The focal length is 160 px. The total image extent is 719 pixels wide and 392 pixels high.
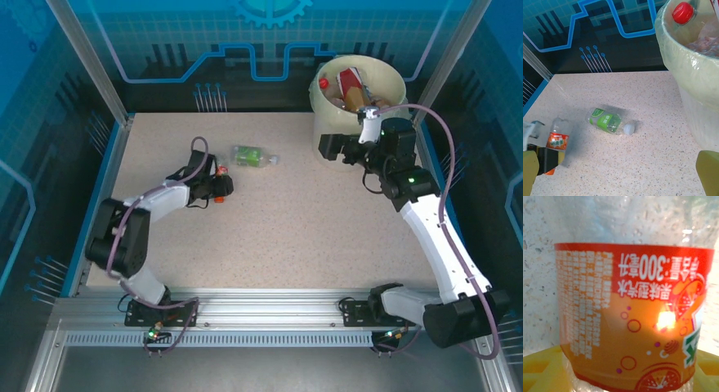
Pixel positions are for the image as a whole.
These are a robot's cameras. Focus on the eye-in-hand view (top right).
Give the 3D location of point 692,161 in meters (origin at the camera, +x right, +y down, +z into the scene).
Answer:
(0.166, 0.149, 0.374)

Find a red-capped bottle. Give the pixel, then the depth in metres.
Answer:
(684, 13), 0.251 metres

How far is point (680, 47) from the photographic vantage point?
18.3 centimetres

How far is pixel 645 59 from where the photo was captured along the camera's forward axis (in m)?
0.595

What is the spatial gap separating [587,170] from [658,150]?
210 mm

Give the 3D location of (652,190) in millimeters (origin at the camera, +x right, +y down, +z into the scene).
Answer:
(72, 213, 367)

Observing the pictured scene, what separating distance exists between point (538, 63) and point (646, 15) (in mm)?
642

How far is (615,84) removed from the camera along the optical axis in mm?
641

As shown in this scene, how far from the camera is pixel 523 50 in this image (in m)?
0.772

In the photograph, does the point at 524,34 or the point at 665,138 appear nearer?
the point at 665,138

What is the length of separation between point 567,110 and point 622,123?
0.271 metres

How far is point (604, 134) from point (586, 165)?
0.109 metres

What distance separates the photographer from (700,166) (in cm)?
9.2

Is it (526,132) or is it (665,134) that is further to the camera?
(665,134)

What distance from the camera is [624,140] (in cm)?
47.1

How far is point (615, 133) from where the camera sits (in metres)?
0.468

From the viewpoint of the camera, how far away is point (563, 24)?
58.9cm

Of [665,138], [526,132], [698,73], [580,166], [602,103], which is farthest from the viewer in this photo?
[602,103]
